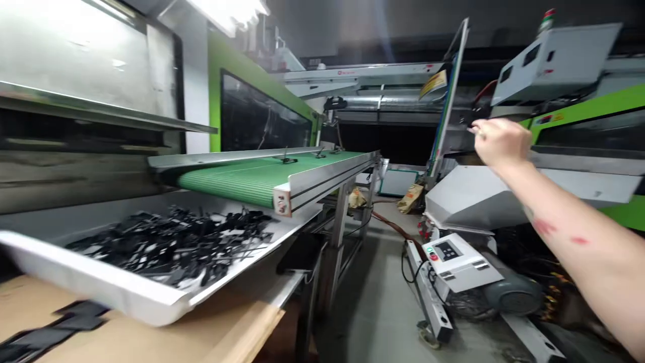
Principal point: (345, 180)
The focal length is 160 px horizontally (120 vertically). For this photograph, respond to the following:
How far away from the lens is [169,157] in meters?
0.540

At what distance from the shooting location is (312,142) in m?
1.614

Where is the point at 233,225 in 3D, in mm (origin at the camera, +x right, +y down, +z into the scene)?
(-302, 160, 434)

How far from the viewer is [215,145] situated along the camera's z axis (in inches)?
28.39

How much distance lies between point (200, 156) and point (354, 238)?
129.2 centimetres

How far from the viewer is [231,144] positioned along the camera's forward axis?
1252mm

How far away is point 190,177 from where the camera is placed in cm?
42.7

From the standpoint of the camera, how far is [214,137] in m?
0.707

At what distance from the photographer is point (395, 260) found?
4.773 feet

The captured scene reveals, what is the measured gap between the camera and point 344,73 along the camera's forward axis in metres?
1.502

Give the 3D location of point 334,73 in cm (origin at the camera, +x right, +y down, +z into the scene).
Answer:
(-9.5, -135.0, 150.6)

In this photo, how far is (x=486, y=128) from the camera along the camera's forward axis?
257 mm

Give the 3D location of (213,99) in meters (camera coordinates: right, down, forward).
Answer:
(-0.563, -0.461, 0.685)

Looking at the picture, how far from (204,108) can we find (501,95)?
2209 mm
